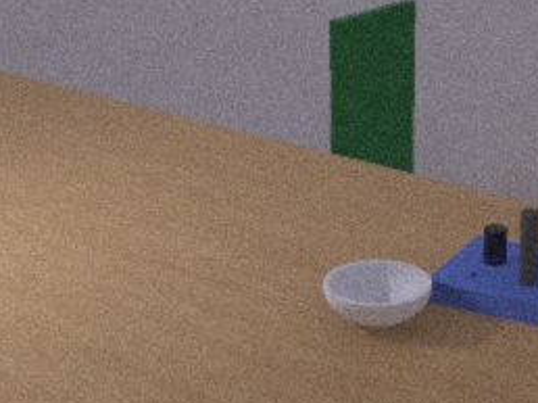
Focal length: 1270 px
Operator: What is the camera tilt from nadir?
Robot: 69 degrees.
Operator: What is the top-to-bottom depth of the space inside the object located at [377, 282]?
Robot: 3cm.
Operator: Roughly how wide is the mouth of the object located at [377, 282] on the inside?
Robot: 8cm.
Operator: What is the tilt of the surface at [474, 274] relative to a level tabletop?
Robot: 0 degrees.
